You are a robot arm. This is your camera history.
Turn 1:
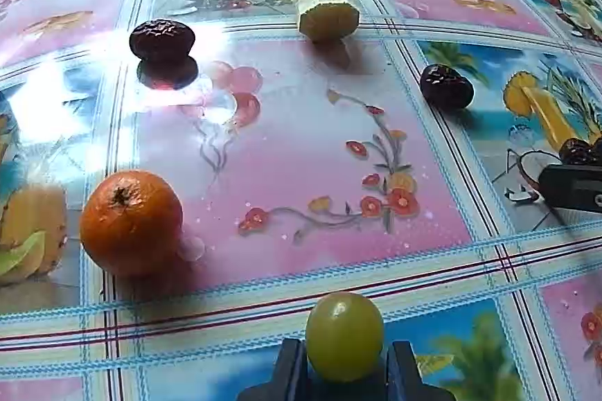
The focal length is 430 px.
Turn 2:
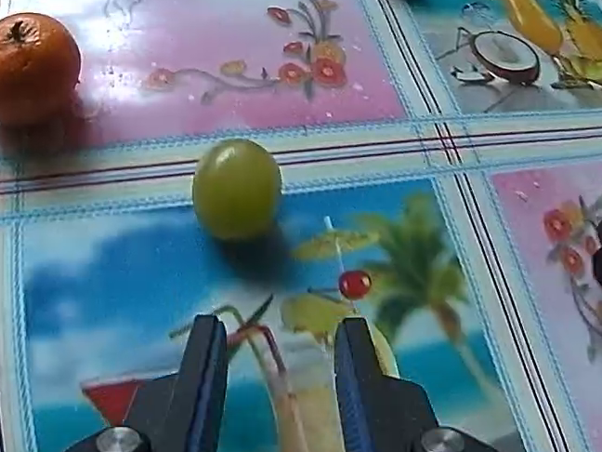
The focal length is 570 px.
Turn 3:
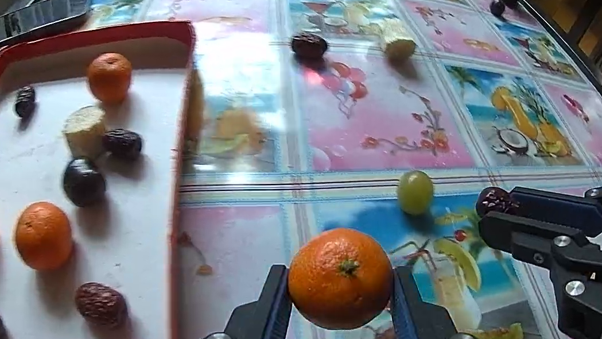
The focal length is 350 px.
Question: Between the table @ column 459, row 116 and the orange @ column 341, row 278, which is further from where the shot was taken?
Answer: table

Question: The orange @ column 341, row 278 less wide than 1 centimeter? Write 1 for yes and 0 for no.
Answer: 0

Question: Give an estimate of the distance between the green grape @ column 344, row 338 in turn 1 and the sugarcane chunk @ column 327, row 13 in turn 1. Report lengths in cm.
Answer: 15.0

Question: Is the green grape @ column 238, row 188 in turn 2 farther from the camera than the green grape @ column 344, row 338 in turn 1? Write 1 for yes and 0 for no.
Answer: 1

